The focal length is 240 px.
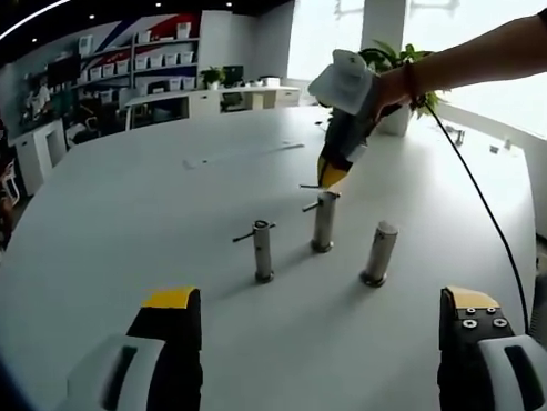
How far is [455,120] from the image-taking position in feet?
5.574

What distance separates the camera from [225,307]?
19.1 cm

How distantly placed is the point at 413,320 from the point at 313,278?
0.104m

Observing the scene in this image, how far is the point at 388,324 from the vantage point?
6.46 inches

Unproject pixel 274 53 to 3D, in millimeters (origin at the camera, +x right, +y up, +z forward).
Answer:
(-98, 3170, 4240)

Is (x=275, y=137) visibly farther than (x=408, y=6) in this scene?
No

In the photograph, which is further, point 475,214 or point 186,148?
point 186,148

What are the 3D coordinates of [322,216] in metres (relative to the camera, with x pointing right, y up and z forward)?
(0.048, -0.011, 0.231)

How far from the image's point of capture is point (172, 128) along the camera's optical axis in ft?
2.594

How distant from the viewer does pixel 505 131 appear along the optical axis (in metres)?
1.273

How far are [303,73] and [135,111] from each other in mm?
3190

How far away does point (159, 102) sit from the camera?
12.770ft

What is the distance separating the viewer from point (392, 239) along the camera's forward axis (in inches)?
6.99

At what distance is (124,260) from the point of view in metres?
0.230

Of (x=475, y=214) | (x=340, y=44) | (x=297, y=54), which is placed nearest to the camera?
(x=475, y=214)

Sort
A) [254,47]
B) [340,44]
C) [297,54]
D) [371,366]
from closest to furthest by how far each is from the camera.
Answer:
[371,366], [340,44], [297,54], [254,47]

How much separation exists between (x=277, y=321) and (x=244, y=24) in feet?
19.996

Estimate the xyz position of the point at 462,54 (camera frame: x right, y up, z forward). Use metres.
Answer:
(0.201, 0.166, 0.155)

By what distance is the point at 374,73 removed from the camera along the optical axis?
8.62 inches

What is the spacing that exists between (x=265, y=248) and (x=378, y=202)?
225 millimetres

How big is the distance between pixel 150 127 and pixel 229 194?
2.318 feet

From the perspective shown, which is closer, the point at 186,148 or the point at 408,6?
the point at 186,148

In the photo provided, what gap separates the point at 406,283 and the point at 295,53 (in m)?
4.599
